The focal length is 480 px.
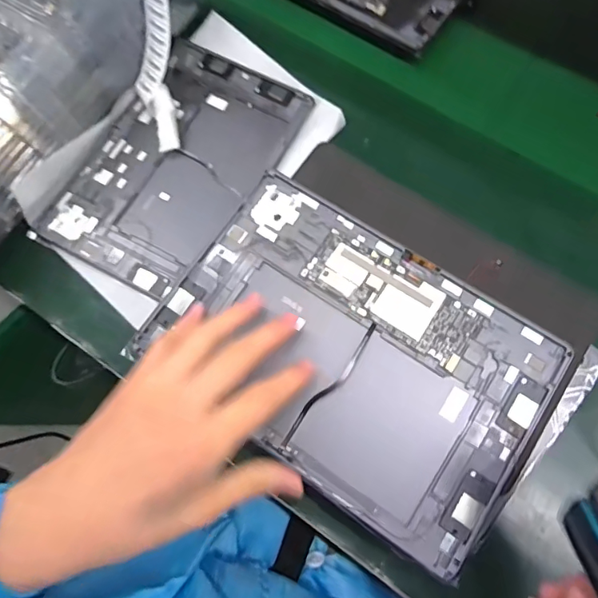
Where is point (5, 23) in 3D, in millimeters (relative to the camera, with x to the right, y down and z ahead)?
(-249, -236, 418)

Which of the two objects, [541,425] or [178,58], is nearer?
[541,425]

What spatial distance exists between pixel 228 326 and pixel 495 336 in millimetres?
179

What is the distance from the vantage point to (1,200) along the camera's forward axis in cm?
42.9

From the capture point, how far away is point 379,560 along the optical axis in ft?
1.24

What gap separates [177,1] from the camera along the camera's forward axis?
0.49 meters

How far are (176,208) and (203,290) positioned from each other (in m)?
0.15

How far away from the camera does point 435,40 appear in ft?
1.61

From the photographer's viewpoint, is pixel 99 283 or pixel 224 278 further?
pixel 99 283

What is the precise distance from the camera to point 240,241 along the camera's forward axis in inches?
14.16

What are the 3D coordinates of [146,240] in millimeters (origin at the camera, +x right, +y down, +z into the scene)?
(-141, -56, 459)

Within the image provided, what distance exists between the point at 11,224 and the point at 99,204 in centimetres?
7.7

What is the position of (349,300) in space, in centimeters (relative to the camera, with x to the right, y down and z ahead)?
(3.7, 0.0, 33.9)

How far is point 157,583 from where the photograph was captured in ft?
1.06

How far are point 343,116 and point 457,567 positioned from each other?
15.66 inches

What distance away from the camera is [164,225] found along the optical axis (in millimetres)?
462

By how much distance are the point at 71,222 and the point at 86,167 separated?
0.06 meters

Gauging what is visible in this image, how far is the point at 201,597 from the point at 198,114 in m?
0.42

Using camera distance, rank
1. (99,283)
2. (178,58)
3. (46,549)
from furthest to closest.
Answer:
(178,58), (99,283), (46,549)

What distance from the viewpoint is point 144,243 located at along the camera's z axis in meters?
0.46

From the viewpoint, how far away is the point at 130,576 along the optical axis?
0.31m

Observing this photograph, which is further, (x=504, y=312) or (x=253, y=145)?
(x=253, y=145)

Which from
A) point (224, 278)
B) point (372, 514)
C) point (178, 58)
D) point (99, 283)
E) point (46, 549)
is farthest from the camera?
point (178, 58)
